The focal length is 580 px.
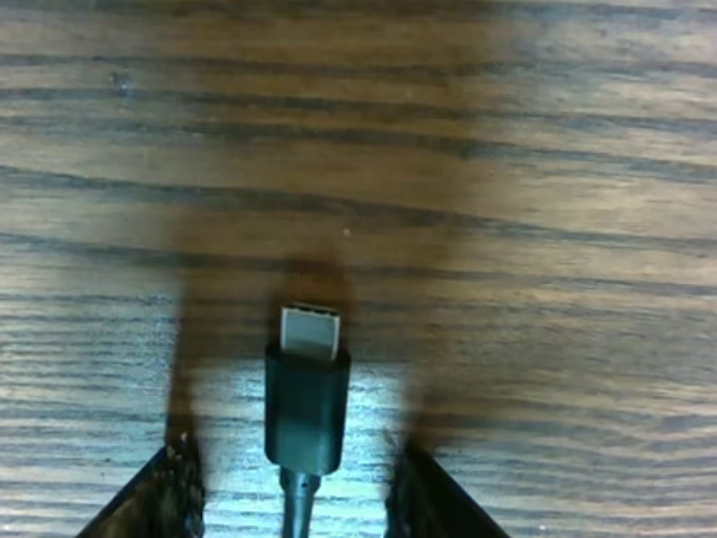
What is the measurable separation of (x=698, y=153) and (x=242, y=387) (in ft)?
0.23

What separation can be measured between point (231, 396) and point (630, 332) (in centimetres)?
6.0

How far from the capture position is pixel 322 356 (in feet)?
0.27

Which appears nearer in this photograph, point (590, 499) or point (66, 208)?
point (66, 208)

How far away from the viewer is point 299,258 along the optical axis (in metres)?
0.08

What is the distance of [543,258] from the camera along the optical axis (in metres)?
0.08

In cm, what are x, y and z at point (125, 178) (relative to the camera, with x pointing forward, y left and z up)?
(7.3, 3.1, 1.2)

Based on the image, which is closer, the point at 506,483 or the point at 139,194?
the point at 139,194

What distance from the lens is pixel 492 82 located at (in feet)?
0.23

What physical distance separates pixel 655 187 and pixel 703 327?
0.080ft

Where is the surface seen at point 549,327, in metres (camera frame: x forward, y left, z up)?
(0.086, -0.027, -0.008)

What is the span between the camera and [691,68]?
0.07 meters

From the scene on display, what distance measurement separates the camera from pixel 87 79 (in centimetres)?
6.7

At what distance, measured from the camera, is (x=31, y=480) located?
9.4 cm

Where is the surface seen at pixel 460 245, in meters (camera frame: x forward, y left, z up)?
(0.080, -0.014, 0.003)

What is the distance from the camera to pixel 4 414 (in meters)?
0.09

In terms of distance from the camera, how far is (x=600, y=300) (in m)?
0.09

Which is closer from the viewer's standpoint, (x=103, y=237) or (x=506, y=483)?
(x=103, y=237)

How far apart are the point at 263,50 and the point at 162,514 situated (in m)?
0.06

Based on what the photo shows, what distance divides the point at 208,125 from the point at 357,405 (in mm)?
48
